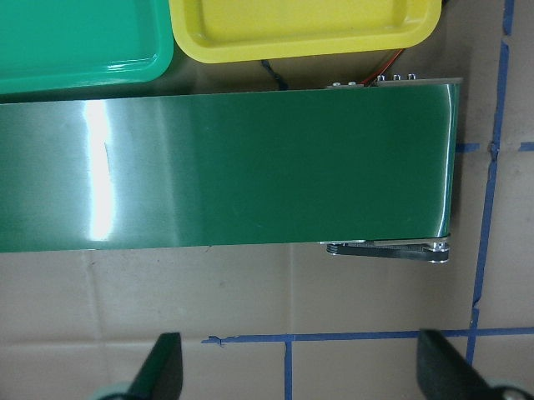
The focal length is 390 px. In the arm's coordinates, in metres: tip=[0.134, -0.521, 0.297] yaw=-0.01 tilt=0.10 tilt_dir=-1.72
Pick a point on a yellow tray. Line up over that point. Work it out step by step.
Yellow tray: at (218, 31)
Where the gripper would land: (284, 215)
Gap right in the picture ≈ -0.067 m
Gap up in the picture ≈ 0.185 m
Picture right, in the arm's axes = (cos(yaw), sin(yaw)) = (cos(-0.01), sin(-0.01)) = (1.000, -0.010)
Picture up, in the arm's axes = (-sin(yaw), cos(yaw)) = (0.010, 1.000)
Move = gap right × picture right + gap up × picture up = -0.067 × (1.000, -0.010) + 0.185 × (0.010, 1.000) = (-0.065, 0.186) m
Target = tip + move = (0.134, -0.521) + (-0.065, 0.186) = (0.069, -0.335) m
Distance to move = √((-0.065)² + 0.186²) = 0.197 m
Lined up to begin with (within 0.02 m)? 0.197 ≥ 0.02, so no
